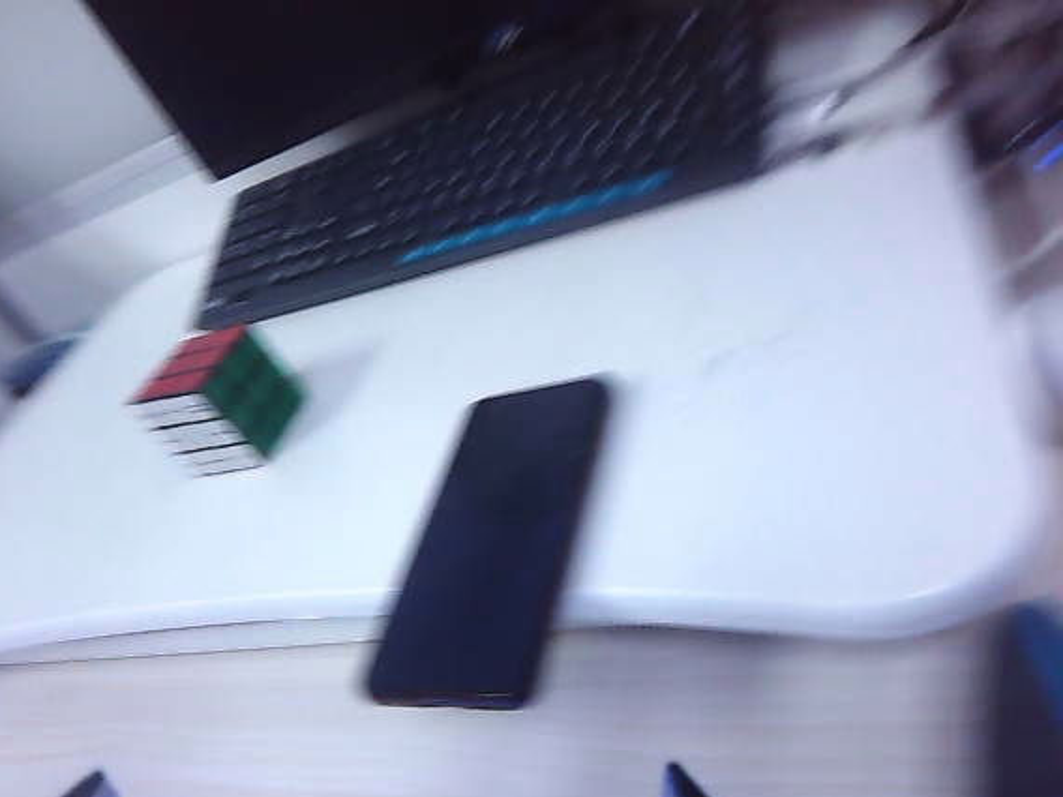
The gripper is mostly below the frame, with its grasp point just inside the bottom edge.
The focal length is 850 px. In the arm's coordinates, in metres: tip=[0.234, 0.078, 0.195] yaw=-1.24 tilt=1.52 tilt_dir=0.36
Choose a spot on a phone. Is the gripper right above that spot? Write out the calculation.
Phone: at (492, 541)
Going straight down, the gripper lands: below the picture
Gap right in the picture ≈ -0.050 m
Gap up in the picture ≈ 0.185 m
Picture right, in the arm's axes = (cos(yaw), sin(yaw)) = (cos(-1.24), sin(-1.24)) = (0.325, -0.946)
Picture up, in the arm's axes = (-sin(yaw), cos(yaw)) = (0.946, 0.325)
Move = gap right · picture right + gap up · picture up = -0.050 · (0.325, -0.946) + 0.185 · (0.946, 0.325) = (0.159, 0.107) m
New position = tip + move = (0.234, 0.078) + (0.159, 0.107) = (0.393, 0.185) m
Distance to move = √(0.159² + 0.107²) = 0.192 m
Lined up (within 0.02 m)? 0.192 ≥ 0.02, so no
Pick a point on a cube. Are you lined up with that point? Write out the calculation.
Cube: at (222, 398)
Going straight down, the gripper lands: below the picture
Gap right in the picture ≈ -0.187 m
Gap up in the picture ≈ 0.322 m
Picture right, in the arm's axes = (cos(yaw), sin(yaw)) = (cos(-1.24), sin(-1.24)) = (0.325, -0.946)
Picture up, in the arm's axes = (-sin(yaw), cos(yaw)) = (0.946, 0.325)
Move = gap right · picture right + gap up · picture up = -0.187 · (0.325, -0.946) + 0.322 · (0.946, 0.325) = (0.244, 0.282) m
New position = tip + move = (0.234, 0.078) + (0.244, 0.282) = (0.478, 0.360) m
Distance to move = √(0.244² + 0.282²) = 0.373 m
Lined up (within 0.02 m)? 0.373 ≥ 0.02, so no
